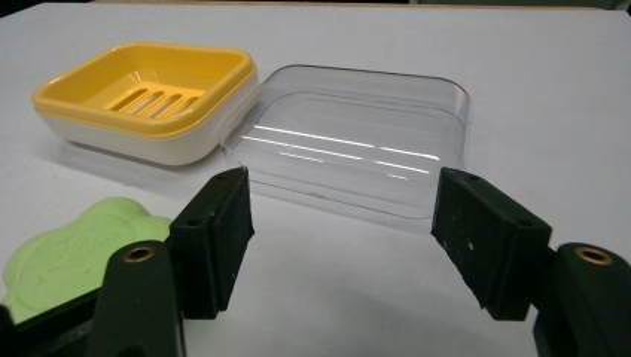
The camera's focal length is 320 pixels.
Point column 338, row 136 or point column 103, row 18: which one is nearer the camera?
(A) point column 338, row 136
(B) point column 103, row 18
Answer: (A) point column 338, row 136
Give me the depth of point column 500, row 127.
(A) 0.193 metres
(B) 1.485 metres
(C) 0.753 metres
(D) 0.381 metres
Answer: (A) 0.193 metres
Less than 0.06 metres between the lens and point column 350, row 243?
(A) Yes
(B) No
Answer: (B) No
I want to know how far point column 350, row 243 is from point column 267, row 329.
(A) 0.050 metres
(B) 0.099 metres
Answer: (A) 0.050 metres
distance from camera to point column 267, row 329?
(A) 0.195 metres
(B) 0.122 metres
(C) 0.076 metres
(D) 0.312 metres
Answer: (B) 0.122 metres
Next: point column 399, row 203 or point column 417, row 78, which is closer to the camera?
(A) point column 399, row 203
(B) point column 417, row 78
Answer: (A) point column 399, row 203
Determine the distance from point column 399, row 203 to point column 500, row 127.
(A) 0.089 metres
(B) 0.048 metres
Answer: (A) 0.089 metres
